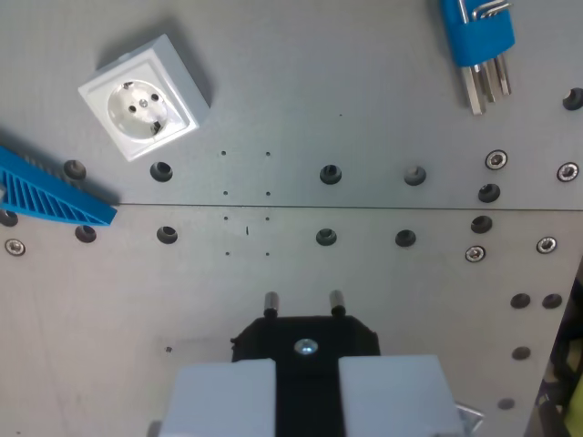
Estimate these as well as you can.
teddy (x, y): can't see any teddy
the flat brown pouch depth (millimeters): not in frame
